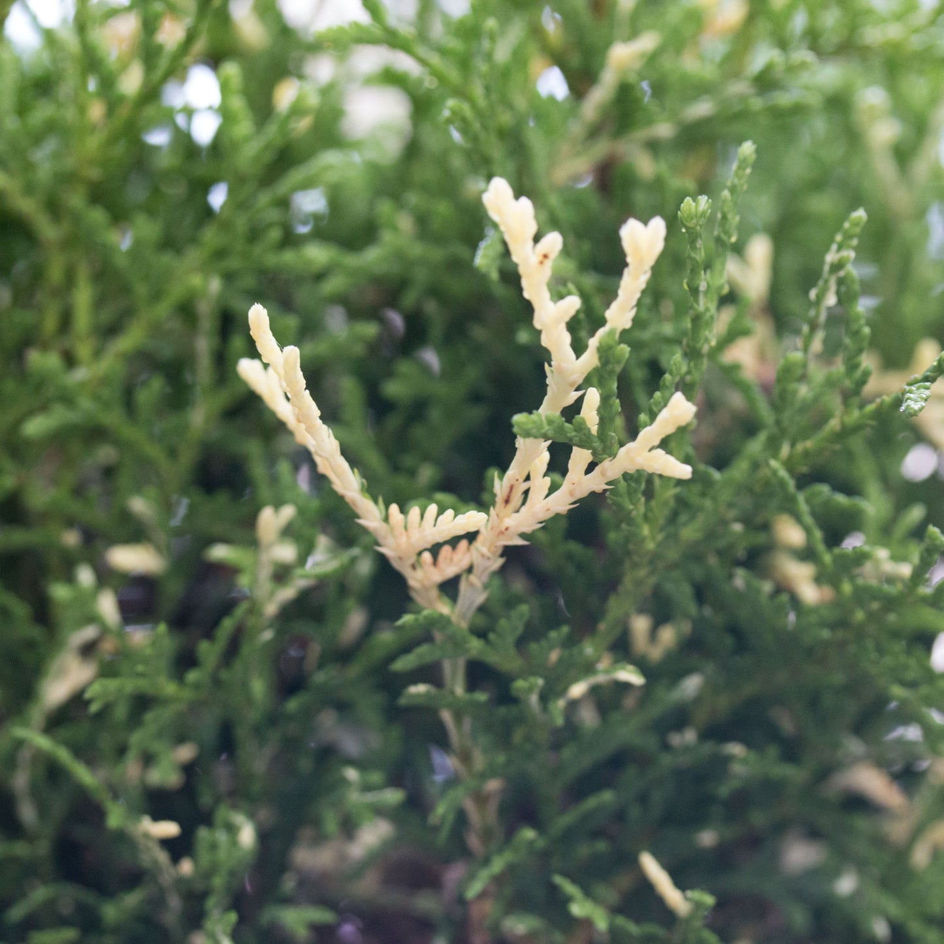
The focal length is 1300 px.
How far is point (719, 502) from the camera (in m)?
0.19
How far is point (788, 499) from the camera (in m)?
0.19
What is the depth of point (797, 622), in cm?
20.6
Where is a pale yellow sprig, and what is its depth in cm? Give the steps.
Location: (530, 453)
Opposite edges: (367, 528), (662, 245)
Apparent size = √((662 - 367)² + (528 - 245)²) = 409 px
Real size ≈ 5.3 cm
Depth = focal length × real size / apparent size = 1300 × 5.3 / 409 = 16.8 cm
